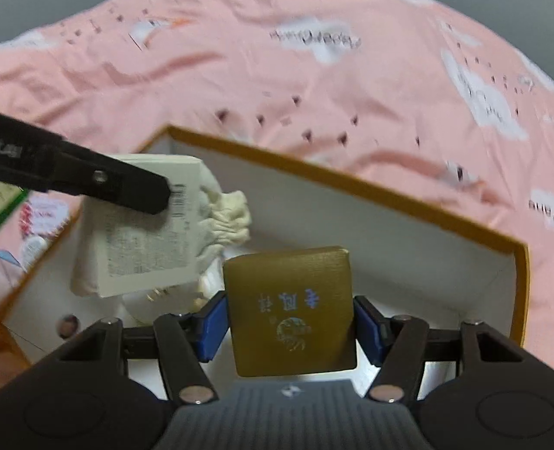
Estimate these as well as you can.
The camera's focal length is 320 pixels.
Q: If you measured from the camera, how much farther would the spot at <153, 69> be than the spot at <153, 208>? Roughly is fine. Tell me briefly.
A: By about 256 mm.
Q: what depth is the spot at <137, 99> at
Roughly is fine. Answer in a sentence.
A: Its depth is about 371 mm.
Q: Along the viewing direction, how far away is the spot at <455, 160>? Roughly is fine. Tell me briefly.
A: Maybe 399 mm.
